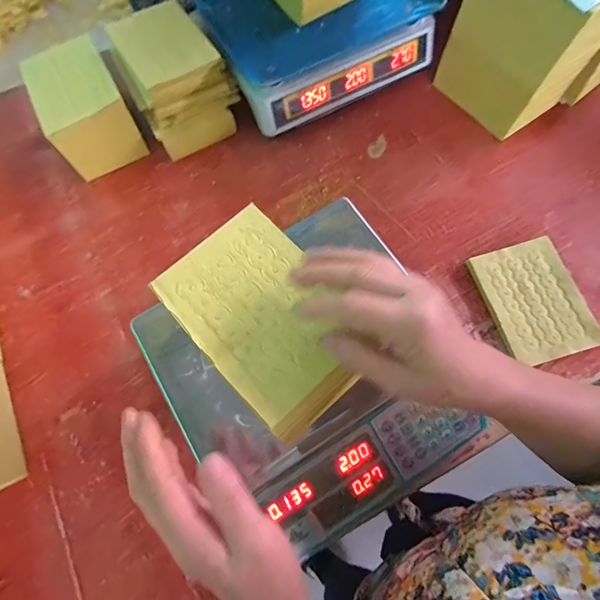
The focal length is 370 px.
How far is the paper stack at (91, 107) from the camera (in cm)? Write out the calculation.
Opposite edges: (49, 48), (111, 172)
True size ≈ 21.5 cm
Size in the image = sqrt((111 - 49)^2 + (172 - 48)^2) = 139 px
Depth = focal length * true size / size in the image = 370 * 21.5 / 139 = 57.2 cm
